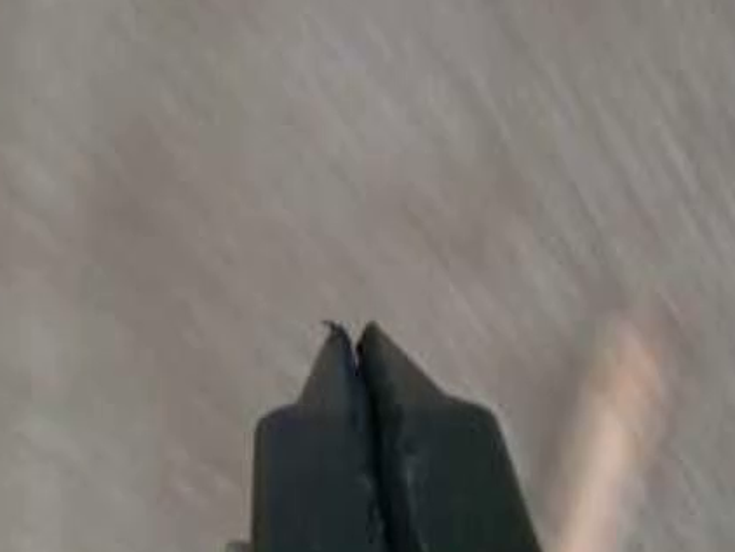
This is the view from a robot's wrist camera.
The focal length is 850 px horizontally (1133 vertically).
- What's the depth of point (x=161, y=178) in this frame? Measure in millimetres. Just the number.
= 308
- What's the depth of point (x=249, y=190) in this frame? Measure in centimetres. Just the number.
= 29.5
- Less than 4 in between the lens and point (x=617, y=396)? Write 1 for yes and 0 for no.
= 0
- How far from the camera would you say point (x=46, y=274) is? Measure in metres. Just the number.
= 0.306
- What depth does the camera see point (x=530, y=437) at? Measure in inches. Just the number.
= 9.6
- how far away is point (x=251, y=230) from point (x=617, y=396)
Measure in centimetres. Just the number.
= 12.5
